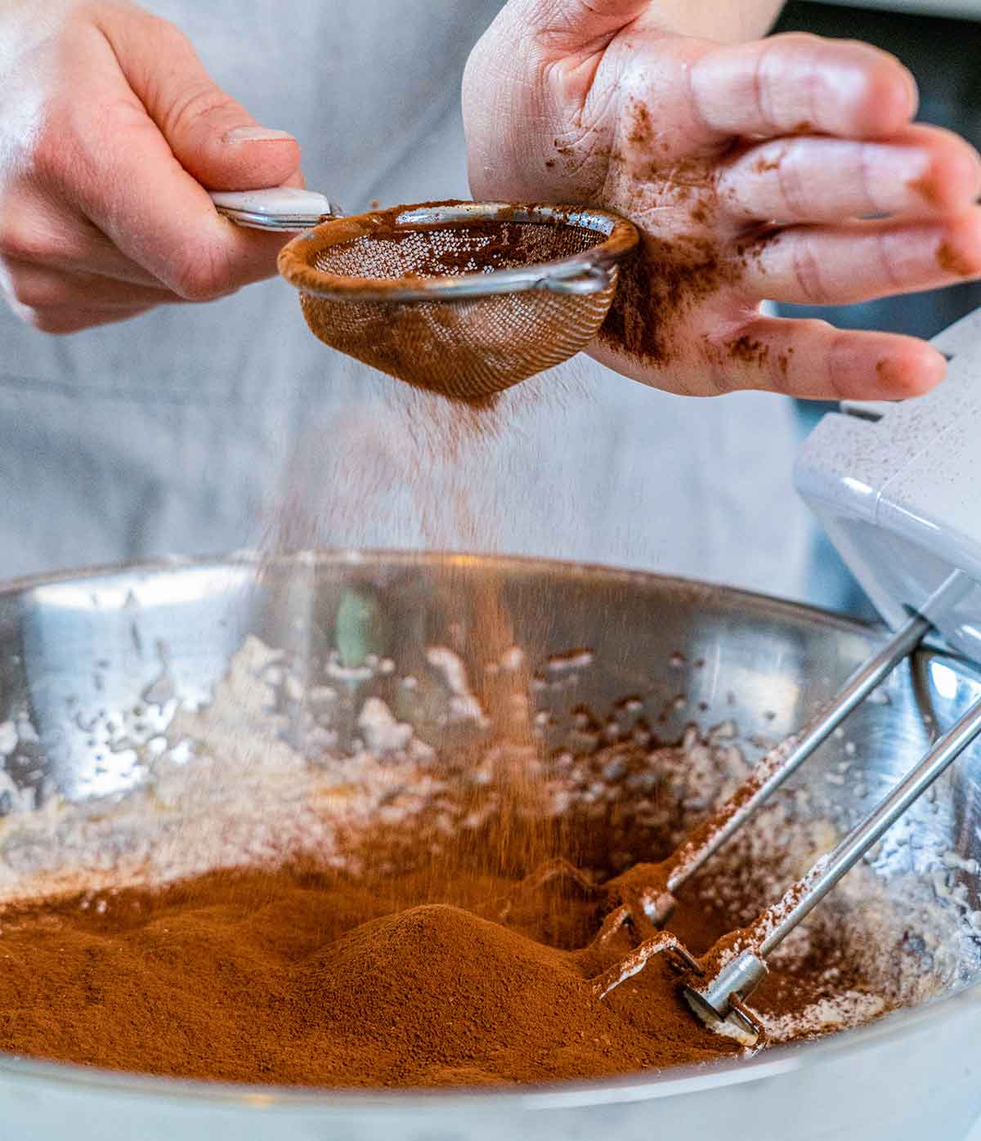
Q: nearer the camera? the white handle grip at pixel [275, 208] or the sieve metal rim at pixel [473, 283]
[a] the sieve metal rim
[b] the white handle grip
A: [a]
Q: From where this photo was taken, how far away is the surface at [817, 640]?
[a] 0.322 m
[b] 0.650 m
[c] 0.925 m
[d] 0.457 m
A: [d]
Q: Can you estimate how far the fine mesh sieve at pixel [456, 288] is from the beater shaft at pixel [793, 755]?
[a] 0.430 m
[b] 0.129 m
[c] 0.786 m
[d] 0.236 m
A: [b]
